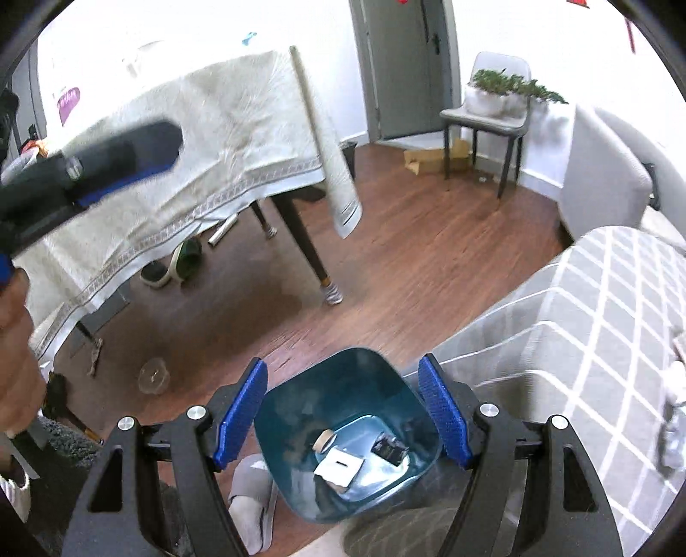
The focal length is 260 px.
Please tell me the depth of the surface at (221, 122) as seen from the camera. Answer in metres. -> Somewhere near 0.330 m.
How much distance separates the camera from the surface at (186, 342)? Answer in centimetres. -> 81.6 cm.
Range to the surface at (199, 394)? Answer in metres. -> Close to 0.673 m.
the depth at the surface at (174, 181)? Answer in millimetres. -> I'd estimate 330 mm.
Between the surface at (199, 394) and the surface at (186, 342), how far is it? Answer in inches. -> I'd say 9.1 in.
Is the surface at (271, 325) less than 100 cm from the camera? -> yep
